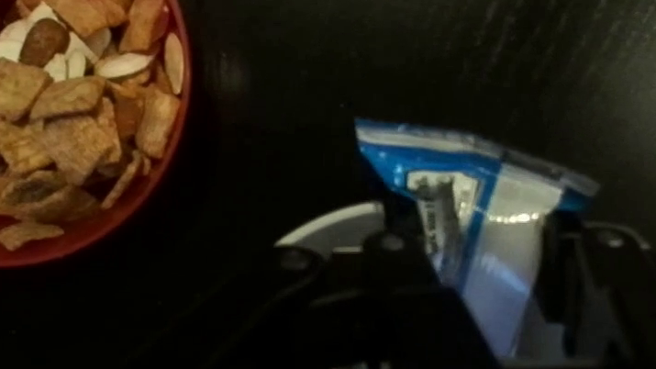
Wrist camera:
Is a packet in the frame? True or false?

true

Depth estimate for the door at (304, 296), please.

not visible

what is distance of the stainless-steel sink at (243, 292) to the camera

can't see any stainless-steel sink

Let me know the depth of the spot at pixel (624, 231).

13.1 centimetres

